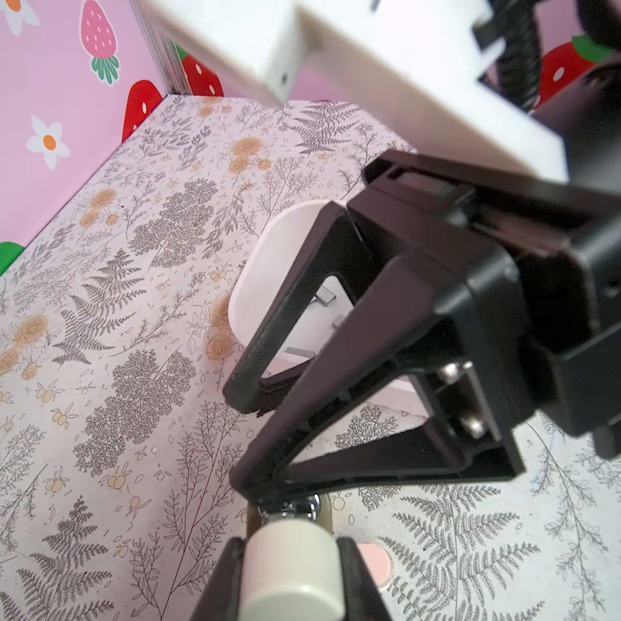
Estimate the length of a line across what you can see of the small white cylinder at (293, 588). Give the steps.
Physical span ≈ 2.0 cm
Edges: (241, 588), (342, 588)
Apparent span = 342 - 241 = 101 px
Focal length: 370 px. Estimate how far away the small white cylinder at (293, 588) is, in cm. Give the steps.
Depth = focal length · physical span / apparent span = 370 · 2.0 / 101 = 7.3 cm
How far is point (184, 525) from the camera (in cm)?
29.0
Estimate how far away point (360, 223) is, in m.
0.121
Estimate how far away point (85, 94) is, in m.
0.571
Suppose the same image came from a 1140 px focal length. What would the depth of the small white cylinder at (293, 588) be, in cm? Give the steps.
Depth = focal length · physical span / apparent span = 1140 · 2.0 / 101 = 22.6 cm
